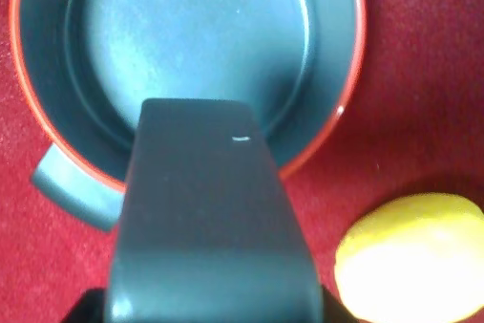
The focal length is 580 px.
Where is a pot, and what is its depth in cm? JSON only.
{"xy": [335, 104], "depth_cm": 24.6}
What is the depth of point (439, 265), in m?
0.275
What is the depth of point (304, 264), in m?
0.096
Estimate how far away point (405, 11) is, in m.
0.308
